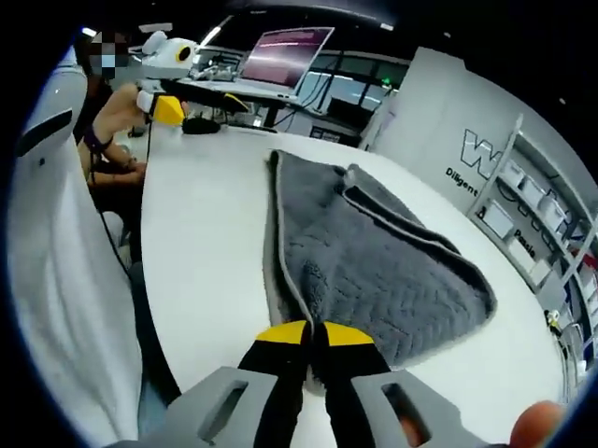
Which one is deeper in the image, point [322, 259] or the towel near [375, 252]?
towel near [375, 252]
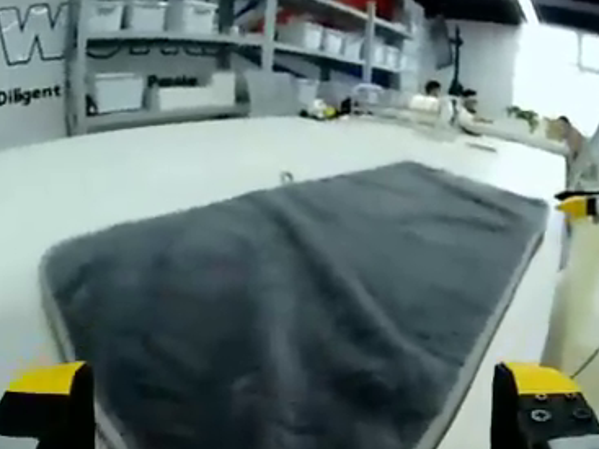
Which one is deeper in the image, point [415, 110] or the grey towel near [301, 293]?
point [415, 110]
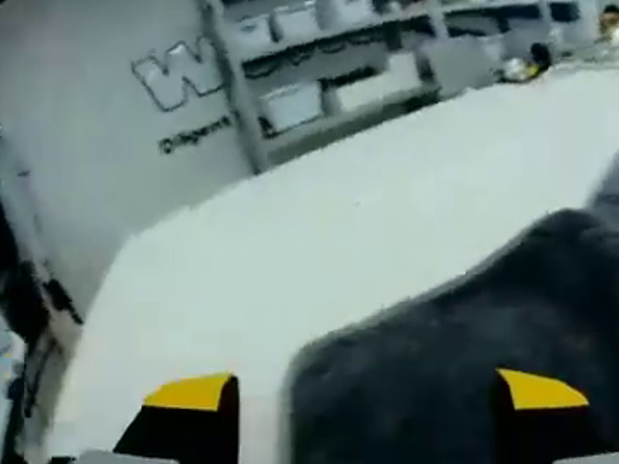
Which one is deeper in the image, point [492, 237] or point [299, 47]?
point [299, 47]
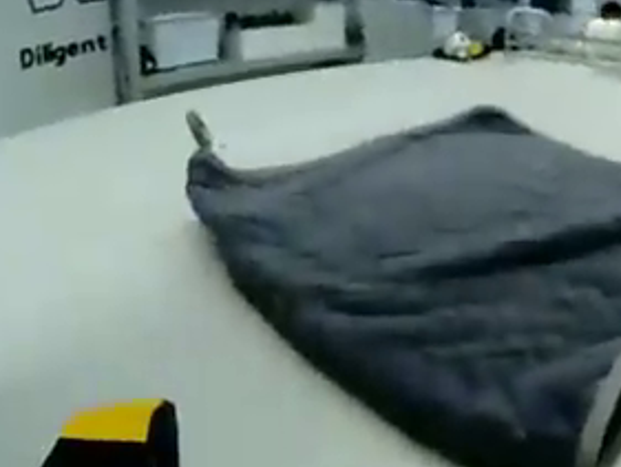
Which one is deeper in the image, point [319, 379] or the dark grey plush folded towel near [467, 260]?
dark grey plush folded towel near [467, 260]
